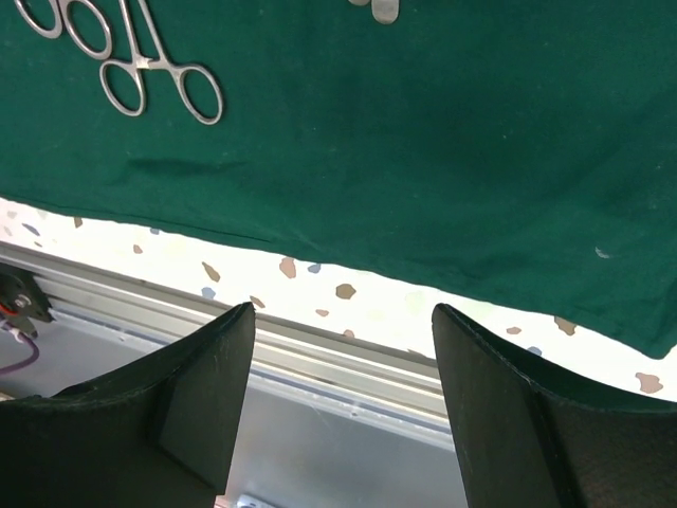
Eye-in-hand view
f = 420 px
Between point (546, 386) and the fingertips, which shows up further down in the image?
point (546, 386)
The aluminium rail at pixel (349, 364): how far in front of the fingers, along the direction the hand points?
6.0 cm
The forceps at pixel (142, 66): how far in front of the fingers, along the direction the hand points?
11.9 cm
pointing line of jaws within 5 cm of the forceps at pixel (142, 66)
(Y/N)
N
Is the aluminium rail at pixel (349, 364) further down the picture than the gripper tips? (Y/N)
Y
